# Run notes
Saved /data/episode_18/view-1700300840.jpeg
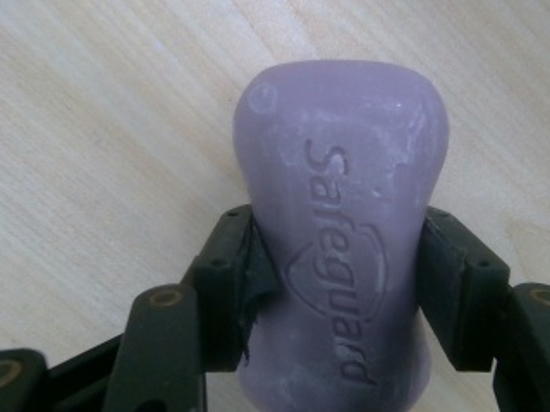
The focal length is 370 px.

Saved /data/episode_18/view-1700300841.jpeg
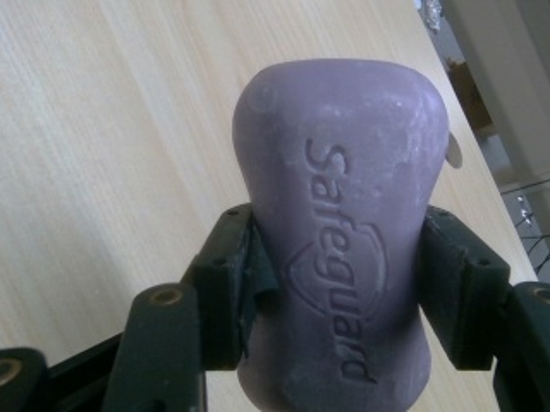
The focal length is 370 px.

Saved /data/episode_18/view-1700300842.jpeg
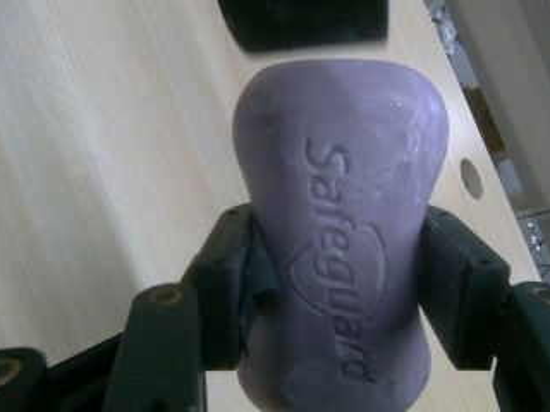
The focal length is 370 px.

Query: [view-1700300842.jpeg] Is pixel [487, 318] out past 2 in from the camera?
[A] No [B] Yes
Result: [B]
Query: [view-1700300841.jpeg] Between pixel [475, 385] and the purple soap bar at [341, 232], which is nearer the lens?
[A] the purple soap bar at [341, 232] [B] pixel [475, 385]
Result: [A]
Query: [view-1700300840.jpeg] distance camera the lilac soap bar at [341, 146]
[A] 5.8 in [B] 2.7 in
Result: [B]
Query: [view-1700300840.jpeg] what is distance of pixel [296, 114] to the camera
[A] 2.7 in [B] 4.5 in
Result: [A]
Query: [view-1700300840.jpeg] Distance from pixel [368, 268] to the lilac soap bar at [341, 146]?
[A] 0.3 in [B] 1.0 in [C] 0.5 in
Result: [B]
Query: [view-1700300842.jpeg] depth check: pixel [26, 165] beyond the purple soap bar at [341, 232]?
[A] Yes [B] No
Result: [A]
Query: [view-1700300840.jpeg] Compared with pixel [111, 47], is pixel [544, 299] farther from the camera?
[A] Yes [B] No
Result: [B]
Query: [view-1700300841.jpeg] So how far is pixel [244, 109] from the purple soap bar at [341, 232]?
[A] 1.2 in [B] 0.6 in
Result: [A]
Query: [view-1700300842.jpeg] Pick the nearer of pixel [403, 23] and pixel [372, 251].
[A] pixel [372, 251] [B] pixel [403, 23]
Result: [A]
